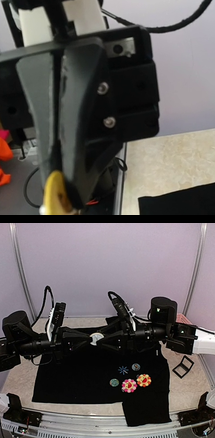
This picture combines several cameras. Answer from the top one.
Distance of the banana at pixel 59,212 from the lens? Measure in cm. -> 8.5 centimeters
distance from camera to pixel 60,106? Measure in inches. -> 4.7 inches
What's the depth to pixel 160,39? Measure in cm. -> 63.5 centimeters
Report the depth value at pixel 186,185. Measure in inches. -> 21.6 inches
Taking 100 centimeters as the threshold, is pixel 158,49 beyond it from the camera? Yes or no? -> No
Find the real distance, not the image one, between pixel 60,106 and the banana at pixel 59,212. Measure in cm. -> 4.8 centimeters
